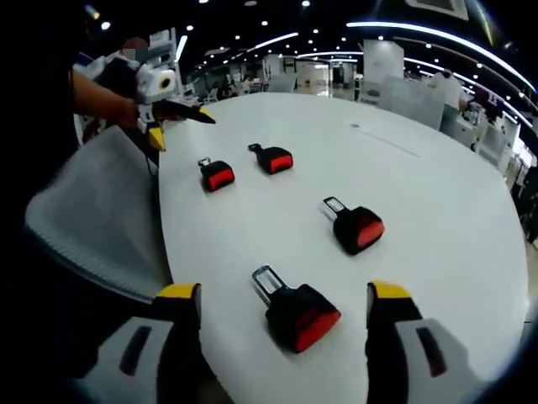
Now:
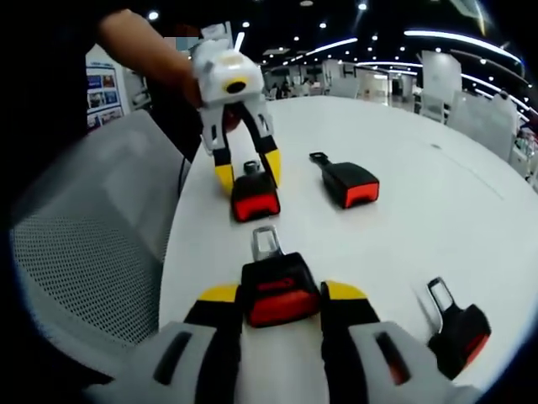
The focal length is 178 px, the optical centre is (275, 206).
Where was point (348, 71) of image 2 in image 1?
[288, 64]
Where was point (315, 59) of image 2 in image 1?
[255, 55]
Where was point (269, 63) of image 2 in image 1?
[210, 63]
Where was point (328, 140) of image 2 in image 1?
[264, 131]
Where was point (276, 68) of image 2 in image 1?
[217, 67]
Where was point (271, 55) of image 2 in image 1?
[211, 56]
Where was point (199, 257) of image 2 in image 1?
[186, 216]
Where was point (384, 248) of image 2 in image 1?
[298, 190]
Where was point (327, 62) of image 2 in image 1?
[267, 58]
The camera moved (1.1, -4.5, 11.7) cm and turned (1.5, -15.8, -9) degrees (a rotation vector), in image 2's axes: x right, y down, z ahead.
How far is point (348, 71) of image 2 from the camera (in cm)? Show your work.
Same point in image 1: (288, 64)
Lens distortion: too large to triangulate
Estimated depth ≈ 423.5 cm
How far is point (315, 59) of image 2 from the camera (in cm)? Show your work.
Same point in image 1: (255, 55)
Lens distortion: too large to triangulate
Estimated depth ≈ 430.4 cm
